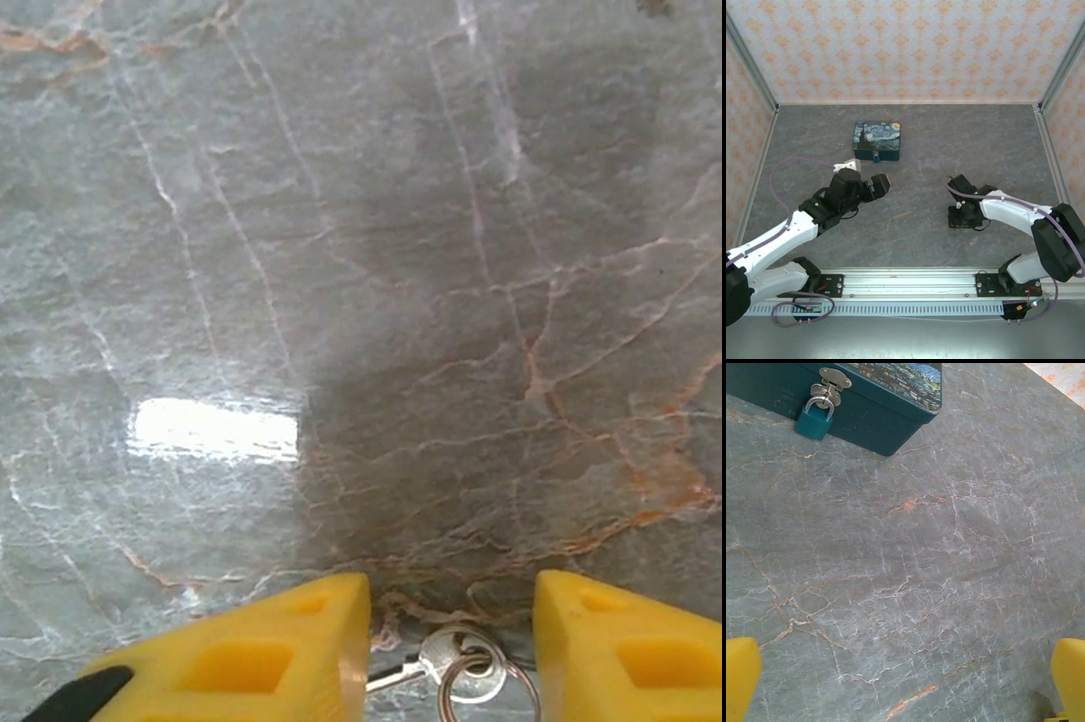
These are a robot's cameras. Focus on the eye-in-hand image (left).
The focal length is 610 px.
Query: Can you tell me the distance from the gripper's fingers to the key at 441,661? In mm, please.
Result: My estimate: 13 mm.
